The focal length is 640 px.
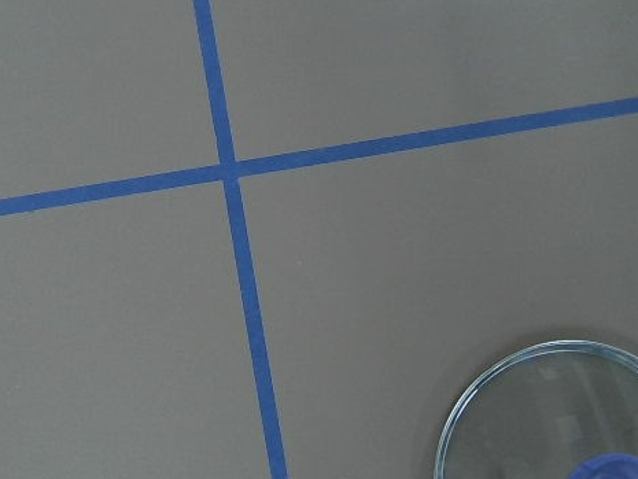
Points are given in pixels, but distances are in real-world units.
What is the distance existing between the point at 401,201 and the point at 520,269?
0.088 meters

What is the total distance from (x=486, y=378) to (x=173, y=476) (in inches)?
8.01

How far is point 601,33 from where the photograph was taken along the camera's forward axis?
1.394 feet

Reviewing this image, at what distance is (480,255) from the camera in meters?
0.412

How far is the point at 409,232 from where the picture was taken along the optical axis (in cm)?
40.9

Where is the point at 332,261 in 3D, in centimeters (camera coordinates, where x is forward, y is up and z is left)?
(40.4, -1.4, -0.9)

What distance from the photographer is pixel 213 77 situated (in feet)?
1.322

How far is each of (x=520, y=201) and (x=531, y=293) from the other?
0.059 m

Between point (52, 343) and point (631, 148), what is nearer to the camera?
point (52, 343)

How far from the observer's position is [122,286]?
392 mm

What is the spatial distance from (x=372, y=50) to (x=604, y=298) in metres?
0.219

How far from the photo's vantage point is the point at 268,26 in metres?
0.407

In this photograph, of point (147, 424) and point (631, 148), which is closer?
point (147, 424)

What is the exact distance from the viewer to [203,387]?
39.3 centimetres

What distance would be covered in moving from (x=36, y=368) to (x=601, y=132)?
0.389 meters

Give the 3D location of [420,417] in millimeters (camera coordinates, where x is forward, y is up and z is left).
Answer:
(404, -112, -64)

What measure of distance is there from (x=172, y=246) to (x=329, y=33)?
170mm

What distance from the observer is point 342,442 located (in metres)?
0.399

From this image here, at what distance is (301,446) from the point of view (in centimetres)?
39.7

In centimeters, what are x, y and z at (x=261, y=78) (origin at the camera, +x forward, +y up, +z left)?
(40.5, 10.3, 3.7)
